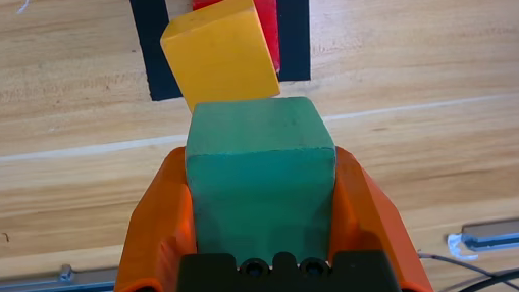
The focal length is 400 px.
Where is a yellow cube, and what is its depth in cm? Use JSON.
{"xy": [214, 45], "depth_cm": 16.1}
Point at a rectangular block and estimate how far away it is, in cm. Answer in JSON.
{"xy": [259, 155], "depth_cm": 11.3}
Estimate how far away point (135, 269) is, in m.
0.09
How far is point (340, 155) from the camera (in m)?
0.13
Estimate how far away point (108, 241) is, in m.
0.32
